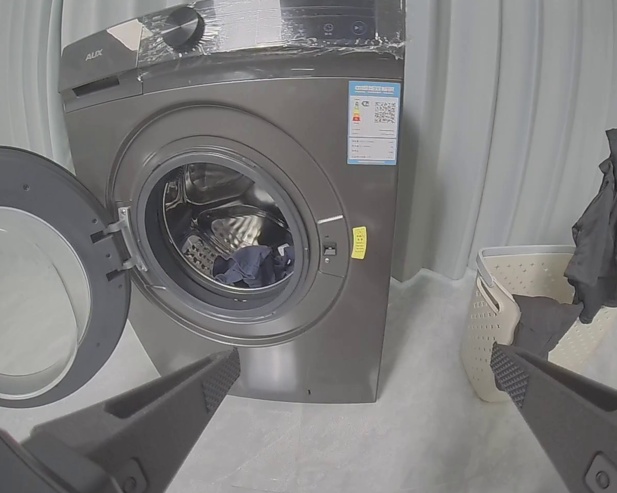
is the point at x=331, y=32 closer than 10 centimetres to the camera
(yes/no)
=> No
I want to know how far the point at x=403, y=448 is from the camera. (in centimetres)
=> 51.6 centimetres
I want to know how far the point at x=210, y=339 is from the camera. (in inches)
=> 22.1 inches
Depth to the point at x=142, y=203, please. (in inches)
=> 17.1 inches
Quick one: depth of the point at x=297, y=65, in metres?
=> 0.292 metres
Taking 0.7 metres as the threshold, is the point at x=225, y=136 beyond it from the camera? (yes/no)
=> No
